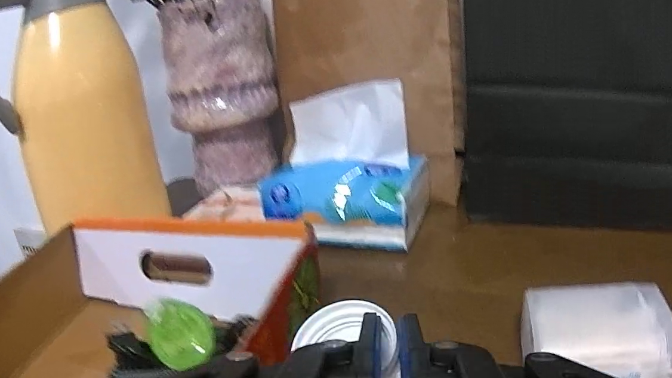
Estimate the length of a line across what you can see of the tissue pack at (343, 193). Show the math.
True span: about 7.5 cm
Opposite edges: (342, 160), (346, 246)
Span in pixels = sqrt((346 - 342)^2 + (246 - 160)^2) = 86 px
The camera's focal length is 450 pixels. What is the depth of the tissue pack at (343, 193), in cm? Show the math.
Depth = focal length * true span / span in pixels = 450 * 7.5 / 86 = 39.2 cm
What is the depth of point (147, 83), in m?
0.581
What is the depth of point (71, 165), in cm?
30.7
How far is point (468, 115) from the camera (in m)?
0.378
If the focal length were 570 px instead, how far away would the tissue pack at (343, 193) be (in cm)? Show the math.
Depth = focal length * true span / span in pixels = 570 * 7.5 / 86 = 49.7 cm
